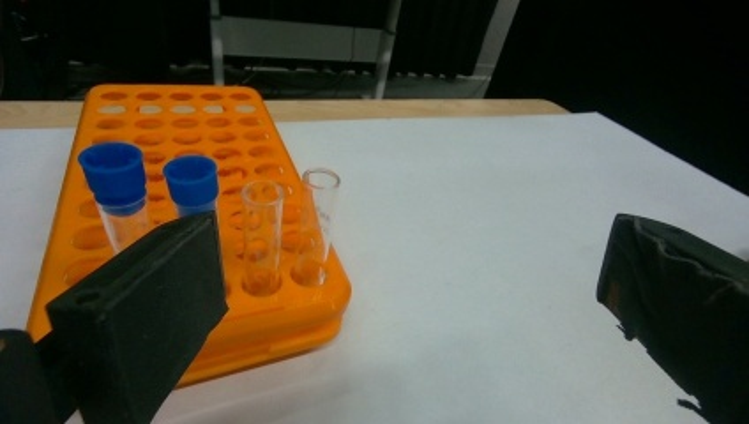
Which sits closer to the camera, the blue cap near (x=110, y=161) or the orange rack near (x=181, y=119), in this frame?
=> the blue cap
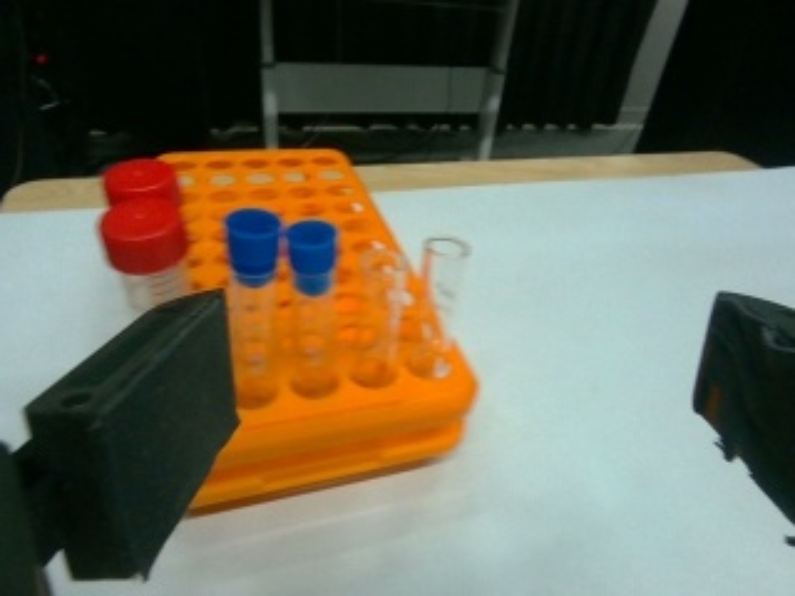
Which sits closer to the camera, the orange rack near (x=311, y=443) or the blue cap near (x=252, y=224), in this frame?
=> the blue cap
